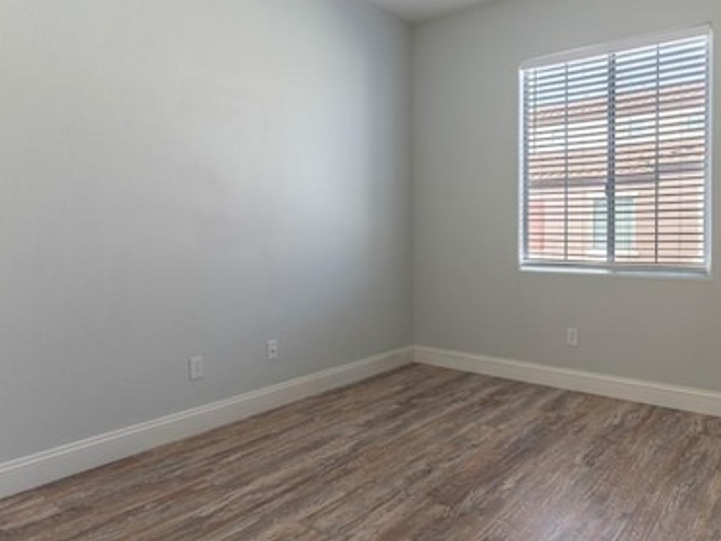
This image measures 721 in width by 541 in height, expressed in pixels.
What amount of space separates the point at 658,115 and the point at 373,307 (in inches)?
100

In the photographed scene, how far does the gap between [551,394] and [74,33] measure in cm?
362

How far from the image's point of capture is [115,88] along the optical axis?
2841mm

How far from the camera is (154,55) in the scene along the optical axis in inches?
117

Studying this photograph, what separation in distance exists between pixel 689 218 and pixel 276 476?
9.68 feet

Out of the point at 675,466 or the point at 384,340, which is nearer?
the point at 675,466

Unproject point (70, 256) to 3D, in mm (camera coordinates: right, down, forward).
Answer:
(-1393, -79, 2741)

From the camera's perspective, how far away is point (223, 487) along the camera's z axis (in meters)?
2.63

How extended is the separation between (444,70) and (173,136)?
246cm

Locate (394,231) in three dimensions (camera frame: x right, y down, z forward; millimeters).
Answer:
(309, -349, 4657)

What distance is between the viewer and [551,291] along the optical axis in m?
4.01

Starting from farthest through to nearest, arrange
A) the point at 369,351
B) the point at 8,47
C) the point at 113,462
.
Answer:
the point at 369,351 > the point at 113,462 > the point at 8,47

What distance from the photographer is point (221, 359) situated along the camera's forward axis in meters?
3.42

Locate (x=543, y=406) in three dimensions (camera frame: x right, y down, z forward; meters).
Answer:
(1.23, 0.89, 3.59)

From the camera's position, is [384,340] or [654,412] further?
[384,340]

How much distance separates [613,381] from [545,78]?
7.50 feet

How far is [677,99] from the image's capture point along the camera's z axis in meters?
3.35

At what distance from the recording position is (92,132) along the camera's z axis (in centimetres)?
277

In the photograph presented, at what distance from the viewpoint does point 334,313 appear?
415cm

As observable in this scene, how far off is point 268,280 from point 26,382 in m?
1.44

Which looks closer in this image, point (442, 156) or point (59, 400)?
point (59, 400)

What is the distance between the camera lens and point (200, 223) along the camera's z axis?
3.26 meters

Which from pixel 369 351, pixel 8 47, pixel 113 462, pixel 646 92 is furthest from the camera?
pixel 369 351
